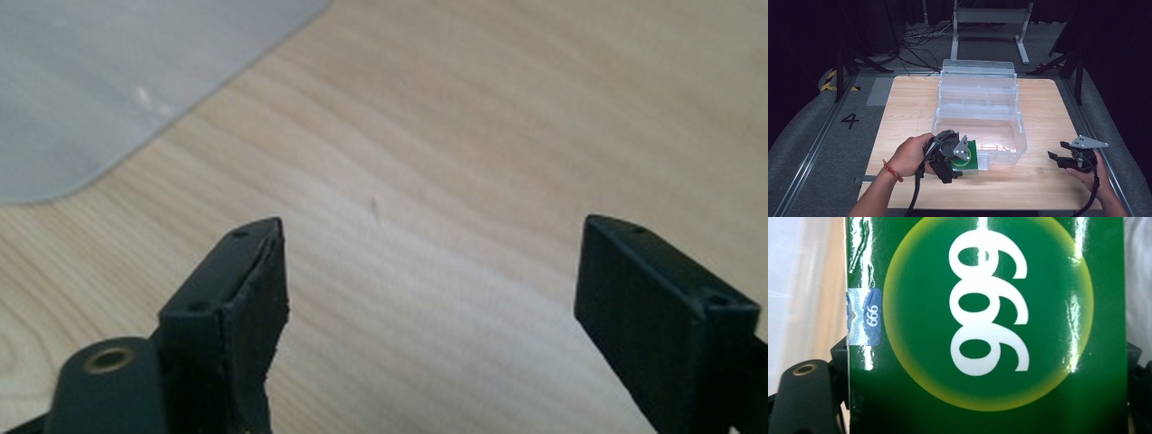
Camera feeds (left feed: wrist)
(1) So how far away from us is the container at (77,56) in this picture, in centimeters?
Solution: 20.0 centimetres.
(2) Measured from the camera, is the spot at (31,174) farther than the spot at (732,104)?
Solution: No.
(3) Camera distance of the spot at (417,95), in centimeters?
Solution: 20.7 centimetres.
